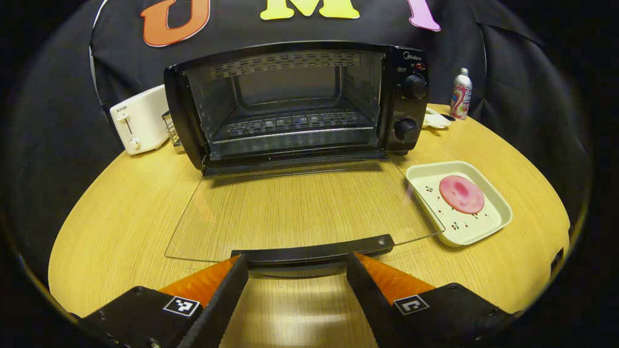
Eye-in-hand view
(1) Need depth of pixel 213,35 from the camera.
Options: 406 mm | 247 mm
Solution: 406 mm
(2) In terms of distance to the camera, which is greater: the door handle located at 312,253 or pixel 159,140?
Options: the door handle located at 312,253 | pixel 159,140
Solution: pixel 159,140
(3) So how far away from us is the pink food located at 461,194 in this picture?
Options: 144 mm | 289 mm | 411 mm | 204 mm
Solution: 204 mm
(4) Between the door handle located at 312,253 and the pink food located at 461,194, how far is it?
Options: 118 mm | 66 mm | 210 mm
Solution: 210 mm
